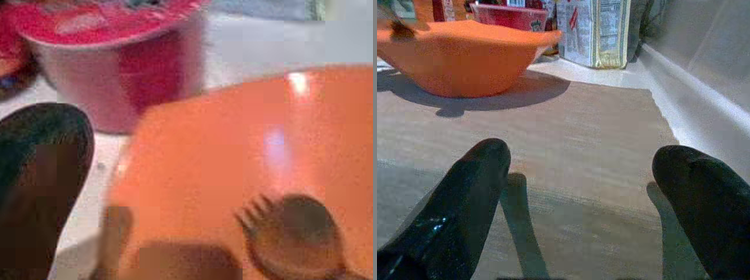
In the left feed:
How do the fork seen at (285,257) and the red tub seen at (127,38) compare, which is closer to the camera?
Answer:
The fork.
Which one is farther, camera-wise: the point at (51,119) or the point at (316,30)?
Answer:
The point at (316,30).
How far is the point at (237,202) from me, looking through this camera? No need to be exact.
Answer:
28 cm.
